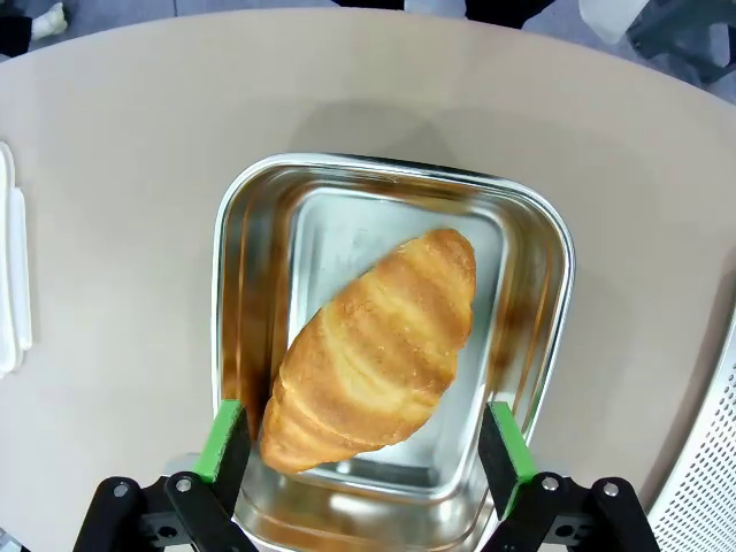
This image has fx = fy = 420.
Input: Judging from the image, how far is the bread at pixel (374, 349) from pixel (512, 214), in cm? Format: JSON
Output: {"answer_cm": 8}
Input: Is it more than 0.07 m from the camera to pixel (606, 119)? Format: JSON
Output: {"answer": true}
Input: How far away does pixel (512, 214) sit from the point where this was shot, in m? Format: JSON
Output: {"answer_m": 0.16}
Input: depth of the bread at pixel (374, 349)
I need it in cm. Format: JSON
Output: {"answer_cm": 16}
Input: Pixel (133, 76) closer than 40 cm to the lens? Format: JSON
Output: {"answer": true}
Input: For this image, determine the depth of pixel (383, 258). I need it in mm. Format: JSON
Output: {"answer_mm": 171}
